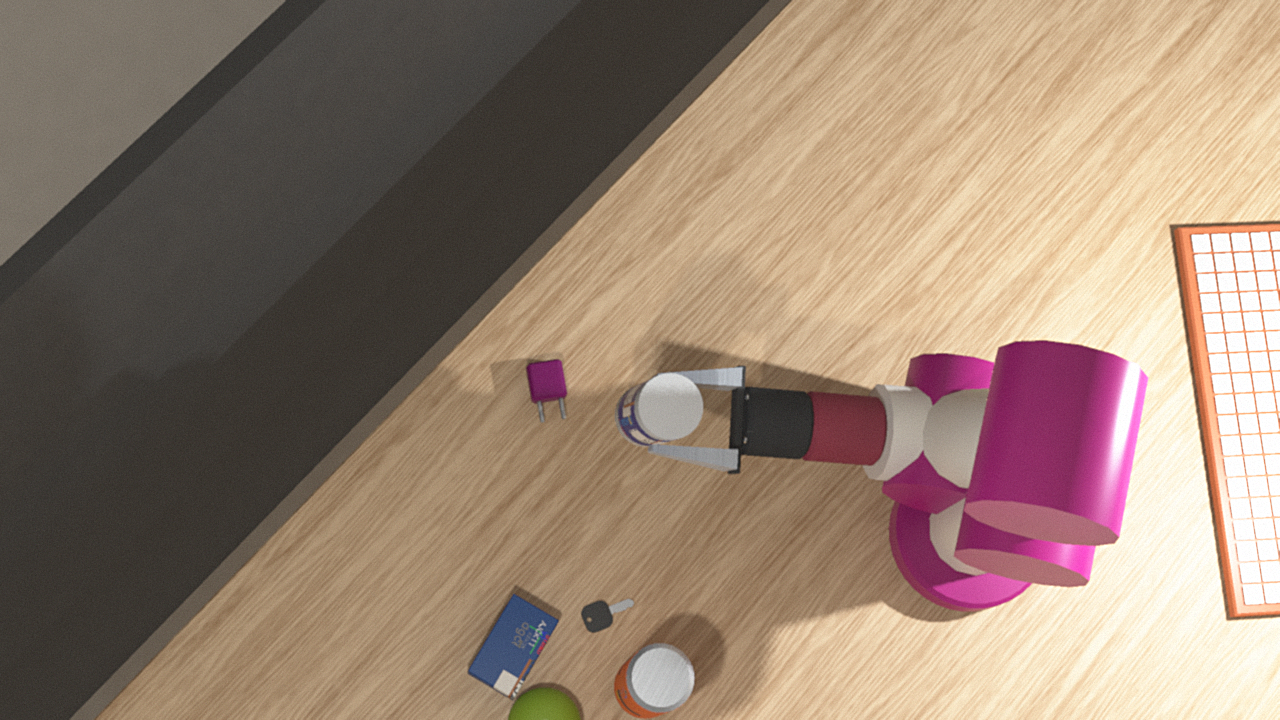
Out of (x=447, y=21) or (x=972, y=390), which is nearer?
(x=972, y=390)

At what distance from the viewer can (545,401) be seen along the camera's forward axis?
149.9 cm

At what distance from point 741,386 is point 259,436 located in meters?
0.761

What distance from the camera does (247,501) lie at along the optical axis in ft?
6.947

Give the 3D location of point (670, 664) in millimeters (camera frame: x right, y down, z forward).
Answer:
(24, 236, 1327)

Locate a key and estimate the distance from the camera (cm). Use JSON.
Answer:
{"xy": [602, 614], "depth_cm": 146.2}

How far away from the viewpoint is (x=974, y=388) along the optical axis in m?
1.377

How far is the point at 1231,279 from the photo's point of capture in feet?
5.164

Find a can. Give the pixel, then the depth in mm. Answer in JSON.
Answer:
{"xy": [654, 681], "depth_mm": 1323}

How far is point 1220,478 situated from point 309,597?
0.807 metres

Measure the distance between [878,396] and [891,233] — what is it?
224mm

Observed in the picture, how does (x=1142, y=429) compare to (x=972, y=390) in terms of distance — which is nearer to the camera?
(x=972, y=390)

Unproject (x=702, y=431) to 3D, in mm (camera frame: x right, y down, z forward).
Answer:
(55, 63, 1512)

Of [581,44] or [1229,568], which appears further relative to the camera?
[581,44]

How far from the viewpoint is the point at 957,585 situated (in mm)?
1464

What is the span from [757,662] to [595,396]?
270 millimetres

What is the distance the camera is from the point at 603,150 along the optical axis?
7.646 feet

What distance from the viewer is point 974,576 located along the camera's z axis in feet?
4.813

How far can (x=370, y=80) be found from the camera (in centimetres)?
139.3
